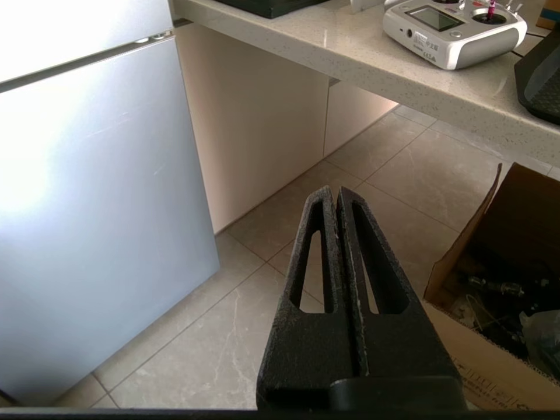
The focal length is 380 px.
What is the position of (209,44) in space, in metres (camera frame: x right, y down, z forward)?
(-0.169, -0.400, 0.922)

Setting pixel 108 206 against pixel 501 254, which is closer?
pixel 108 206

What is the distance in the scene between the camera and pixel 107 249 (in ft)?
2.958

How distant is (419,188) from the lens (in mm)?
1653

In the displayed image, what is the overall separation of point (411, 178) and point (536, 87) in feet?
4.033

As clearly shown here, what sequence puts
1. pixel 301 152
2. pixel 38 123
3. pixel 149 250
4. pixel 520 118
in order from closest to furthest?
pixel 520 118, pixel 38 123, pixel 149 250, pixel 301 152

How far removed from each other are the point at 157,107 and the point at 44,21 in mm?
250

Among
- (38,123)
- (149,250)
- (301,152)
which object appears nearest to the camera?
(38,123)

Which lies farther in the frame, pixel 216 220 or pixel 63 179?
pixel 216 220

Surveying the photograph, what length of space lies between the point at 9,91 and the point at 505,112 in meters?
0.728

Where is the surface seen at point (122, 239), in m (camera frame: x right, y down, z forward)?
(-0.373, 0.070, 0.920)

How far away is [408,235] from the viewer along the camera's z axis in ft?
4.837

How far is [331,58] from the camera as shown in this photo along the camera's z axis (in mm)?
591

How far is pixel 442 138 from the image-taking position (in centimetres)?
188.8

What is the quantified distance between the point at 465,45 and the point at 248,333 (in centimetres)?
96.2

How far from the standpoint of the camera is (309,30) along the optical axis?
2.100ft

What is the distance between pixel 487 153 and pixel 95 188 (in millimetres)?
1750

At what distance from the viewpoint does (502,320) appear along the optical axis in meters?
1.146

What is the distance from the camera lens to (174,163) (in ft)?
3.032

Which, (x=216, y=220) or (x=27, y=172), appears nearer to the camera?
(x=27, y=172)

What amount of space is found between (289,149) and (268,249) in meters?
0.377

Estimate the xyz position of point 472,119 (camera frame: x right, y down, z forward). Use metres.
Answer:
(0.261, -0.123, 0.494)

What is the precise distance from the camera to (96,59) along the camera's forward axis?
2.251 ft
